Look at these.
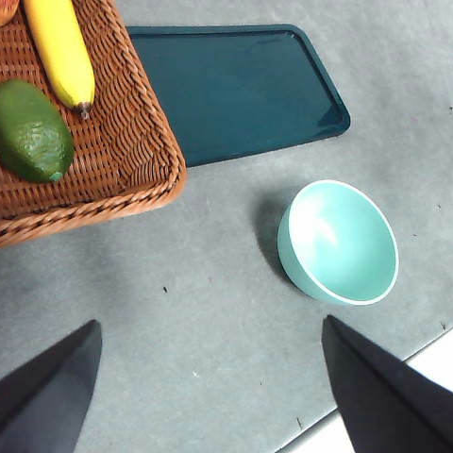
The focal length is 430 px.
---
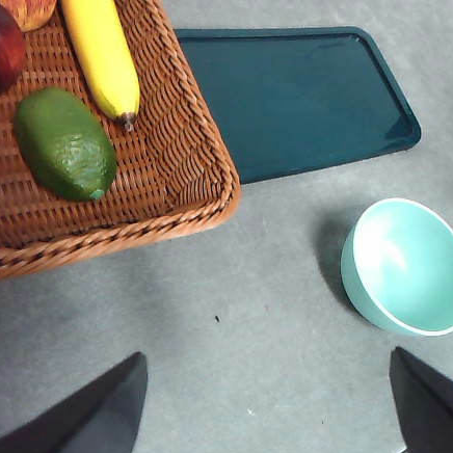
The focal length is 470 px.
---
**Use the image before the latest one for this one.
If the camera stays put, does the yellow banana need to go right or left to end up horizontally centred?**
Right.

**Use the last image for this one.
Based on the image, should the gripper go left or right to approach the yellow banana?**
Left.

